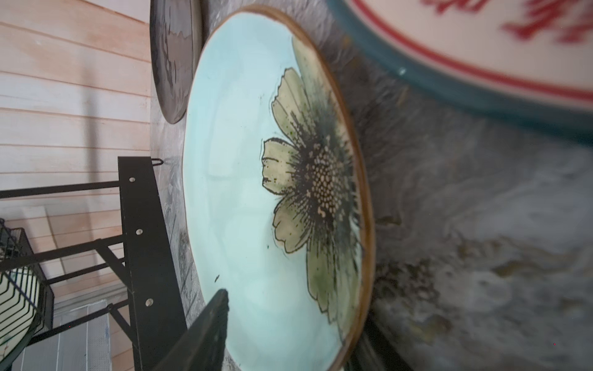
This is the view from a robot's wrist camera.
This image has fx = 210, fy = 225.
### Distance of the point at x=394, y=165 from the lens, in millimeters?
73 millimeters

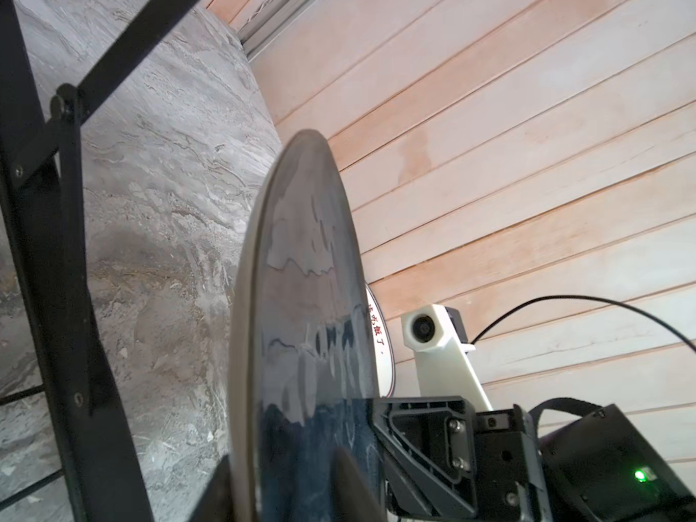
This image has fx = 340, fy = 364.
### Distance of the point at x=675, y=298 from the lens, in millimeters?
519 millimeters

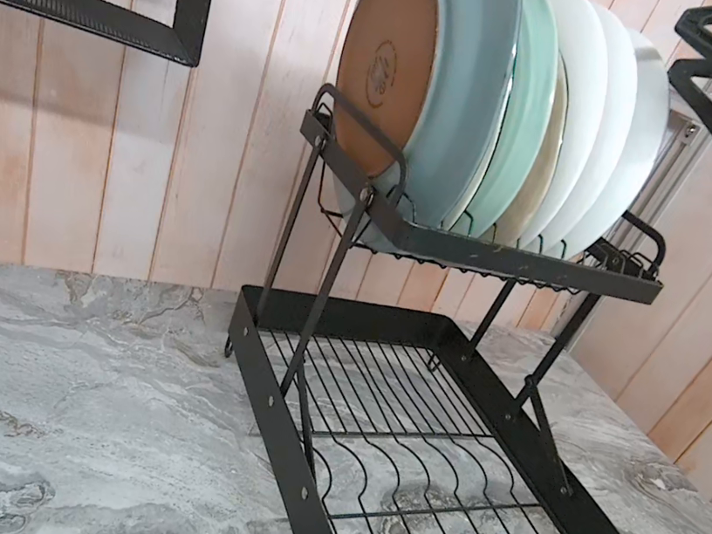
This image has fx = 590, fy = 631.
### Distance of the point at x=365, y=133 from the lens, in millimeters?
436 millimeters

